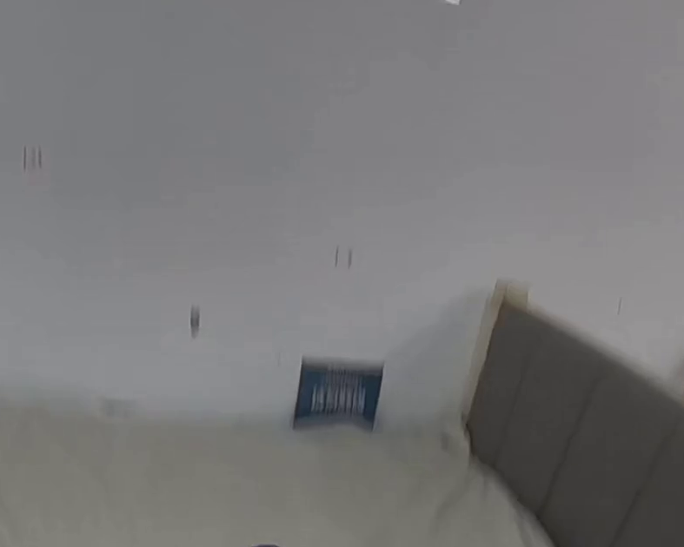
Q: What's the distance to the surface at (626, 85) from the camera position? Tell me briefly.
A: In this image, the depth of the surface at (626, 85) is roughly 105.8 cm.
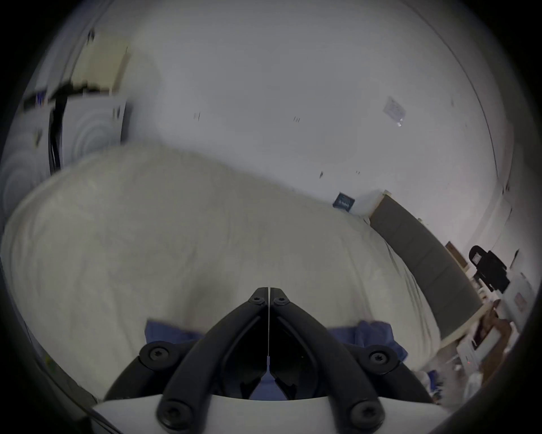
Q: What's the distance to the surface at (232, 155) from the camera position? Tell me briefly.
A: In this image, the depth of the surface at (232, 155) is roughly 104.0 cm.
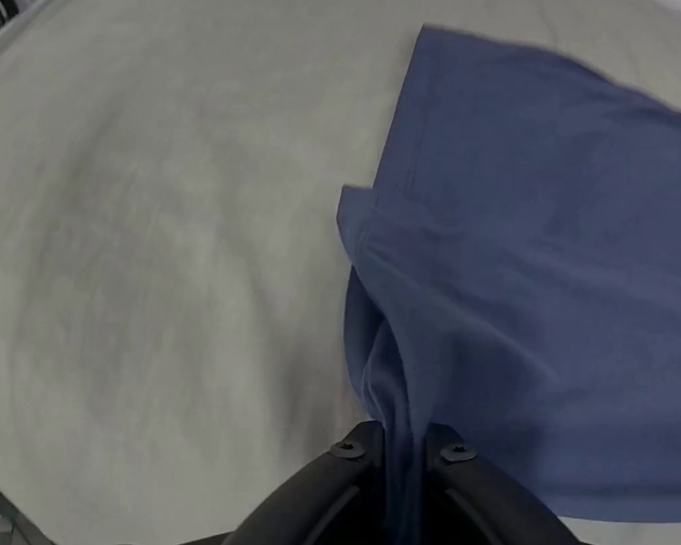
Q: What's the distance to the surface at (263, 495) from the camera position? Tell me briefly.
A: In this image, the depth of the surface at (263, 495) is roughly 12.3 cm.
